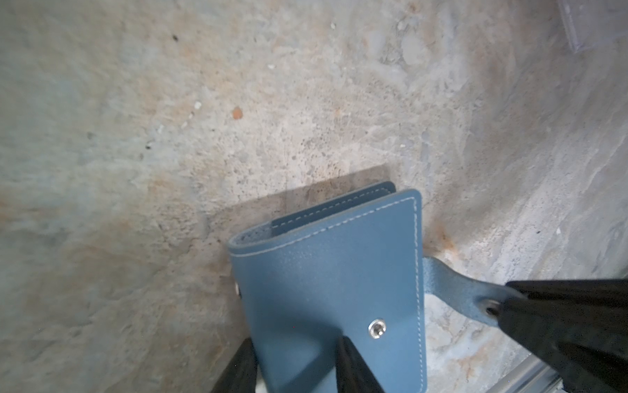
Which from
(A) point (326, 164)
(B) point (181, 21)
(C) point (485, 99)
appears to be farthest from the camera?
(C) point (485, 99)

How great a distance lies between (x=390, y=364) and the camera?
10.6cm

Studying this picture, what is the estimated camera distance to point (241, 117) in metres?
0.080

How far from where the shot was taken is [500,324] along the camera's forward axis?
9.6cm

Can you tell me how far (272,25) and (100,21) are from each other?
4.8 centimetres

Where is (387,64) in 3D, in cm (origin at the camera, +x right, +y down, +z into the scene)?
(3.0, -5.1, 10.4)

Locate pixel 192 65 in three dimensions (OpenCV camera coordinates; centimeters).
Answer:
(-3.8, -3.7, 7.2)

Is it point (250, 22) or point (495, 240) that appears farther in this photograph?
point (495, 240)

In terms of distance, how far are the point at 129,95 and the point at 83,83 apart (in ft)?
0.034

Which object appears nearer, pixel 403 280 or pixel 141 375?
pixel 141 375

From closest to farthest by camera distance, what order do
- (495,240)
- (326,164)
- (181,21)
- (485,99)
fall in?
(181,21) → (326,164) → (485,99) → (495,240)

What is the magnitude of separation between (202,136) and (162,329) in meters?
0.063

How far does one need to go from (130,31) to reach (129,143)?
0.093ft

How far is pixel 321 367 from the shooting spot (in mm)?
88

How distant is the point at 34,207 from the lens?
57mm

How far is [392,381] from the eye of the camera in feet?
0.355

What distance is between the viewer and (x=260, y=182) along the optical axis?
0.085 m

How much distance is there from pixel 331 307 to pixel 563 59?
20.0 centimetres

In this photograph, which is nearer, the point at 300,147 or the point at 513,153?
the point at 300,147

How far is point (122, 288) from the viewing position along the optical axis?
6.8cm

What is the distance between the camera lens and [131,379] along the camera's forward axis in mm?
71

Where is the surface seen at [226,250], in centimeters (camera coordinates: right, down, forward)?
(-3.2, 1.9, 8.2)

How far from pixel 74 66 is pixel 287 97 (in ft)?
0.196
